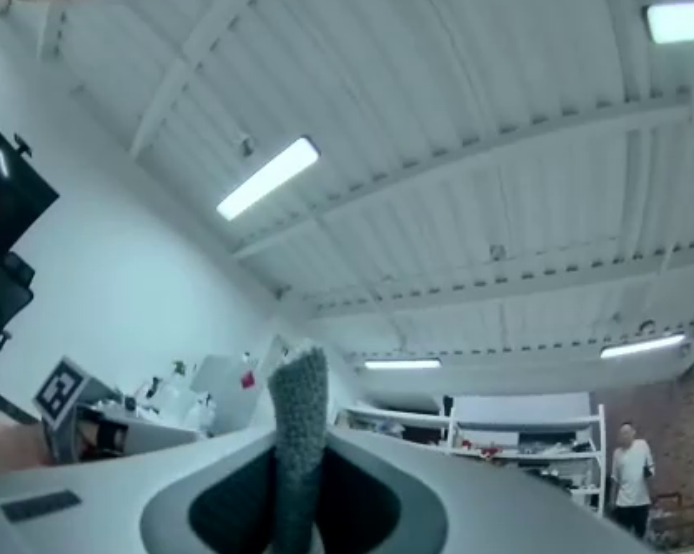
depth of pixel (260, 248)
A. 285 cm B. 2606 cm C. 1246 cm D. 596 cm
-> A
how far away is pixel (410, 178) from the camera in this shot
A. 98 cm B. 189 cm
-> B
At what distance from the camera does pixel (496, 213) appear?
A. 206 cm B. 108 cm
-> A
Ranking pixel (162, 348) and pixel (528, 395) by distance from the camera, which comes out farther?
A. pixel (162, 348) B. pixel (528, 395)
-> B
